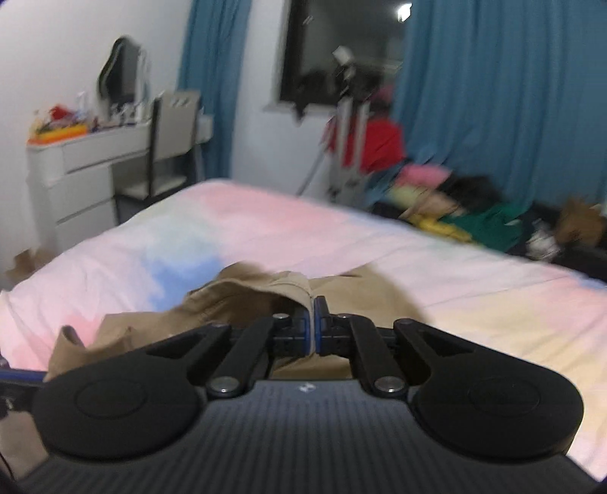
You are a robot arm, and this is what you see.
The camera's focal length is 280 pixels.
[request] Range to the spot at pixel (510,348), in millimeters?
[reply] 315 millimeters
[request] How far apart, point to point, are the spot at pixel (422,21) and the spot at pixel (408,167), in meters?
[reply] 0.864 meters
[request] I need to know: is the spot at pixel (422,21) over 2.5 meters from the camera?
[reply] no
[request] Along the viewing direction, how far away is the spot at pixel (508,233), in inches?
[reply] 36.9 inches
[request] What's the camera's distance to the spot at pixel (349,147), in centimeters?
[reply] 129.8 centimeters
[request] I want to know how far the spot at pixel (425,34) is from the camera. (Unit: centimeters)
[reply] 115.3 centimeters
